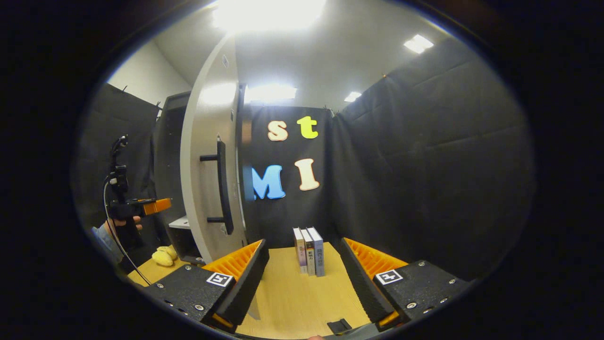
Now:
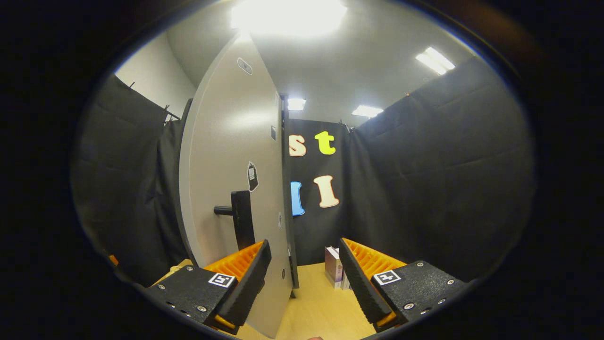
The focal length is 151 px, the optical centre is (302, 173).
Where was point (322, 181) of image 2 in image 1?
[302, 164]
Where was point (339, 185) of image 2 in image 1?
[321, 168]
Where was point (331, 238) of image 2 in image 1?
[309, 221]
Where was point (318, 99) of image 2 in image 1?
[304, 86]
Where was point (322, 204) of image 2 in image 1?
[302, 187]
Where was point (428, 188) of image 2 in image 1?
[407, 167]
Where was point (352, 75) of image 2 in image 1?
[340, 62]
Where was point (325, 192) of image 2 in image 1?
[306, 175]
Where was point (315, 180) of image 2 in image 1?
[296, 163]
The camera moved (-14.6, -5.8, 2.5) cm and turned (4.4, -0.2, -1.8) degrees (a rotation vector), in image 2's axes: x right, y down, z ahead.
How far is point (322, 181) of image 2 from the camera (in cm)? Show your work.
In image 1: (302, 164)
Lens distortion: small
With the camera's turn undone = (302, 164) rotated by (-4.4, 0.2, 1.8) degrees = (303, 176)
Disparity in x = 303 − 322 = -19 px
Pixels from centre = 303 − 302 = 1 px
Depth = (focal length × move right − pixels from centre × move ahead) / disparity = (151 × (-14.6) − 1 × 2.5) / (-19) = (-2204.6 − 2.5) / (-19) = -2207.1 / (-19) = 116.2 cm
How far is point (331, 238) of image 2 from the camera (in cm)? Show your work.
In image 1: (309, 221)
Lens distortion: too large to triangulate
Depth ≈ 100.5 cm
